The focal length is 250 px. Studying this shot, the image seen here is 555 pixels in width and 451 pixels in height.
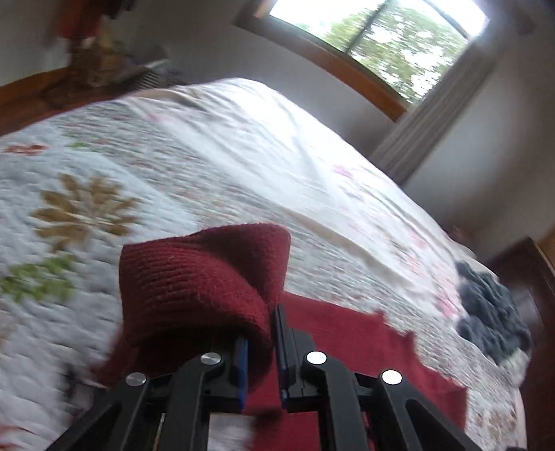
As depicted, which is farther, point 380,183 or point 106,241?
point 380,183

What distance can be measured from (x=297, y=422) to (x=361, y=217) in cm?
59.7

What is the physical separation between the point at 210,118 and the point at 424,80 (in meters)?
1.76

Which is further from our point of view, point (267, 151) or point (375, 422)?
point (267, 151)

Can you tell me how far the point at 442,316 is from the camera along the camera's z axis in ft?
1.87

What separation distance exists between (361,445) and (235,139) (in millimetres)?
633

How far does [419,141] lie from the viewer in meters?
1.40

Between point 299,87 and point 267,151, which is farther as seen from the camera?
point 299,87

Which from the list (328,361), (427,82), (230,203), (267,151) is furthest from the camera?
(427,82)

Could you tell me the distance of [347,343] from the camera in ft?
1.03

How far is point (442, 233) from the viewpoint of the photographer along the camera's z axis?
1163mm

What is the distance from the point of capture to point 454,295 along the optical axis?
0.73m

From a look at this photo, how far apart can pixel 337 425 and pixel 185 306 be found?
0.07 m

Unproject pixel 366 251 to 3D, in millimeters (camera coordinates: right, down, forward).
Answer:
(208, 57, 544)

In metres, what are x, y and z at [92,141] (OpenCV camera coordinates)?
(-0.301, -0.149, 0.305)

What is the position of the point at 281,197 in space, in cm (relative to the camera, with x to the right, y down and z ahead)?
(0.8, -6.0, 51.8)

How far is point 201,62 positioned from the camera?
1.57 m

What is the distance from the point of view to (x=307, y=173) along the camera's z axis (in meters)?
0.68

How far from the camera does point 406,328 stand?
45.1cm

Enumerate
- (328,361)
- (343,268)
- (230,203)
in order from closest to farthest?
(328,361) → (230,203) → (343,268)

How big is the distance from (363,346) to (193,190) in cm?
35.8

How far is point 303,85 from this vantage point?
5.118 feet

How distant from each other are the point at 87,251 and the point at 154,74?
69.22 inches
